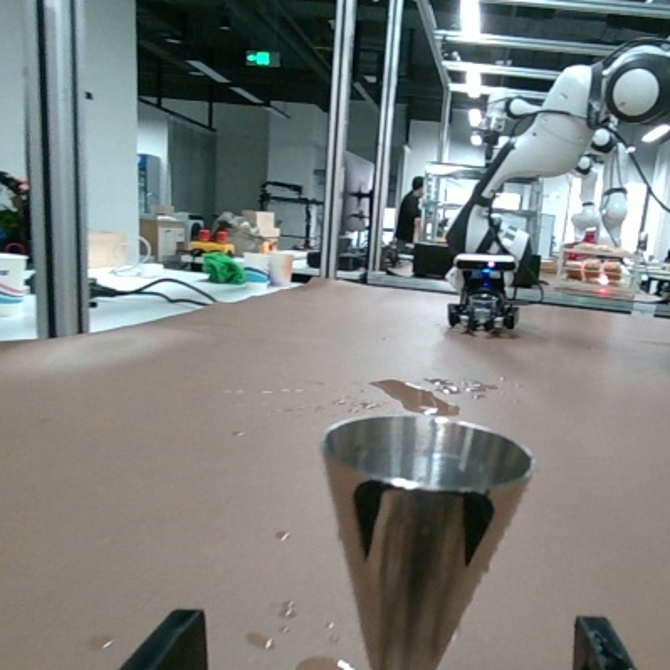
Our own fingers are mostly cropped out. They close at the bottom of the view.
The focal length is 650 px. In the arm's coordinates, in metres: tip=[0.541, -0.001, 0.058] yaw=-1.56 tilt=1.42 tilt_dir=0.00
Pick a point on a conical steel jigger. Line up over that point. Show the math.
Conical steel jigger: at (423, 489)
Where the gripper would land: (389, 666)
Offset right in the image: about 0.005 m
Offset up in the image: about -0.017 m (as if seen from straight overhead; perspective puts the point's pixel above the landing spot)
Image right, in the arm's axes = (cos(yaw), sin(yaw)) = (cos(-1.56), sin(-1.56)) = (0.011, -1.000)
Image up, in the arm's axes = (-sin(yaw), cos(yaw)) = (1.000, 0.011)
Move = offset right * image right + offset up * image up = 0.005 * (0.011, -1.000) + (-0.017) * (1.000, 0.011) = (-0.017, -0.005) m
Goal = tip + move = (0.541, -0.001) + (-0.017, -0.005) = (0.524, -0.006) m
Distance to move = sqrt((-0.017)^2 + (-0.005)^2) = 0.018 m
Already lined up (within 0.02 m)? 0.018 < 0.02, so yes
